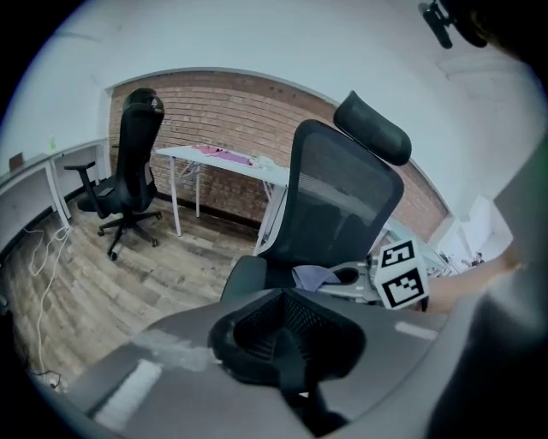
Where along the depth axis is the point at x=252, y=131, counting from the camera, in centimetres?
94.9
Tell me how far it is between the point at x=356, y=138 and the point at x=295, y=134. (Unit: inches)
8.4
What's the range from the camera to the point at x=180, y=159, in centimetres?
104.3
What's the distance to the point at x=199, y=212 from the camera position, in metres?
1.340
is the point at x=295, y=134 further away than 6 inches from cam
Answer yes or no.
Yes.
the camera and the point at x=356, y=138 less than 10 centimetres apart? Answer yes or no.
No.
